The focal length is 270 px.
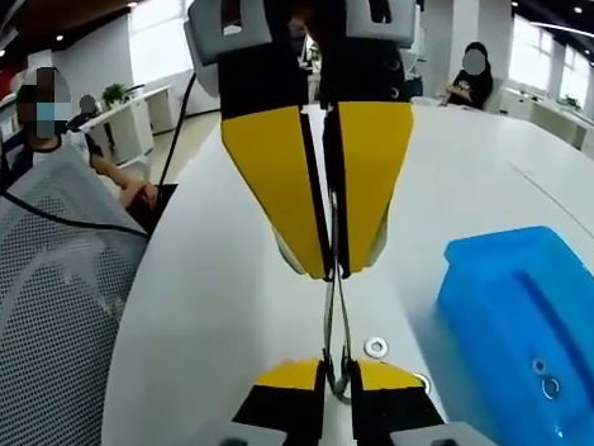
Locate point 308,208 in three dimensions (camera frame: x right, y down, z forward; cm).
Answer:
(0.3, -0.4, 6.7)

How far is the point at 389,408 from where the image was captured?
0.204ft

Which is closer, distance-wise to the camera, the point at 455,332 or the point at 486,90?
the point at 455,332

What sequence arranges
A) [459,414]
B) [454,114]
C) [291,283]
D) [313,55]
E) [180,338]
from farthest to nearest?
[313,55], [454,114], [291,283], [180,338], [459,414]

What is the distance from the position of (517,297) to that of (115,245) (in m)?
0.384

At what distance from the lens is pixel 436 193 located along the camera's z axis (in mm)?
302

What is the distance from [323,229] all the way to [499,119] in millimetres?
979

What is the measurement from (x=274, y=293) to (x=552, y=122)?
3.282m

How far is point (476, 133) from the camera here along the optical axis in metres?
0.516

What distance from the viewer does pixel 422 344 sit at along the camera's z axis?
0.152 m

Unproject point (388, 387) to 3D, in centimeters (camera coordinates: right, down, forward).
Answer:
(2.9, 5.5, 7.4)

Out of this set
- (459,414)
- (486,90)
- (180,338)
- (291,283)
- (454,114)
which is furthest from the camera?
(486,90)

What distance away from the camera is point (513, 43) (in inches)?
106.97

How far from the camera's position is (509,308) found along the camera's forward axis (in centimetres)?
15.5

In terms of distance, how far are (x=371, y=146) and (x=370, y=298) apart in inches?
5.94

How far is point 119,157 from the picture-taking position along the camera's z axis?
289.6 centimetres

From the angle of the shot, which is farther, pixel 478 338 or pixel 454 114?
pixel 454 114

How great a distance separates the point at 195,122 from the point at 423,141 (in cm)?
428.9

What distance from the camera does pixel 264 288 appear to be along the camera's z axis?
0.684ft

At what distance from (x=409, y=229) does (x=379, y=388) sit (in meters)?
0.202

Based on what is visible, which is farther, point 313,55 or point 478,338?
point 313,55

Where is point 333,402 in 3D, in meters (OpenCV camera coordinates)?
(0.018, 0.104, 0.130)

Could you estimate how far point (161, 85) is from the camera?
371.3 centimetres
